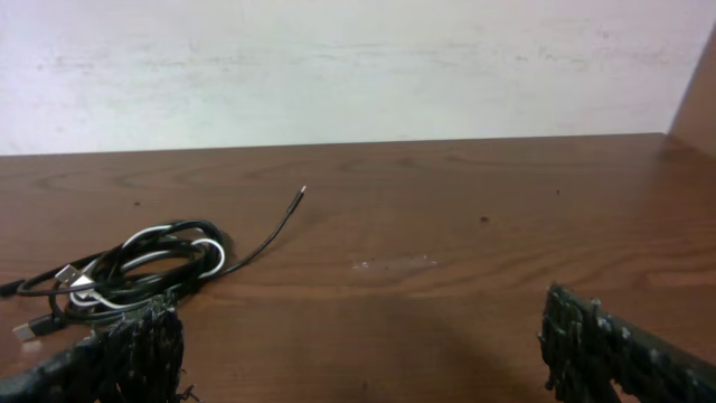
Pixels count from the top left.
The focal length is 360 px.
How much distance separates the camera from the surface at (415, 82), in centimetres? About 54.7 cm.
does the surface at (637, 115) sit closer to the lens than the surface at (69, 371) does No.
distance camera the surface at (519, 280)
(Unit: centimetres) About 32.1 cm.
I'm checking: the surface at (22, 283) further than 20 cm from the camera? Yes.
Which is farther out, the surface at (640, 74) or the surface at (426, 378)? The surface at (640, 74).
